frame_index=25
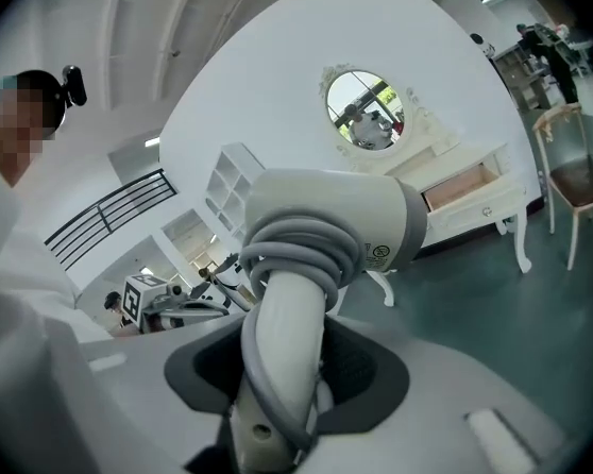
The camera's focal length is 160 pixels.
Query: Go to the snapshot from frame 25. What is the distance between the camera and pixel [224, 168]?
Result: 5.0 ft
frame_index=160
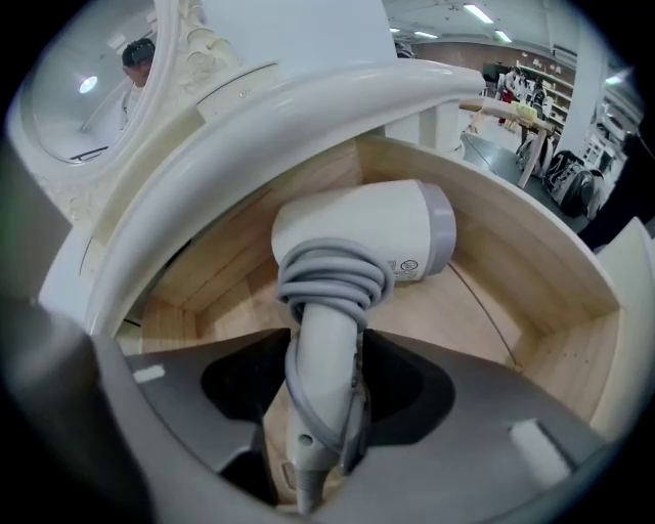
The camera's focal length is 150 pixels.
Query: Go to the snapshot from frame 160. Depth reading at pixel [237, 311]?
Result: 0.5 ft
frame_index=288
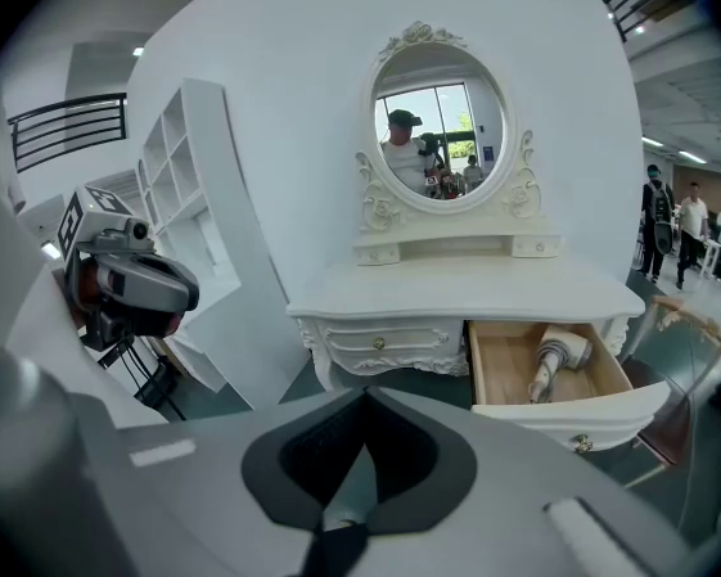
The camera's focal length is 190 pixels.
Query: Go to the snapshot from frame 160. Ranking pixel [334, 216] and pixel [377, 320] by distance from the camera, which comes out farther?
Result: Pixel [377, 320]
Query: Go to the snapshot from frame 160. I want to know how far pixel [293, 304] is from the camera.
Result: 0.3 ft
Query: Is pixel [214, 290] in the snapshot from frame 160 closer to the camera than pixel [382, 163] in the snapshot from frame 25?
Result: Yes
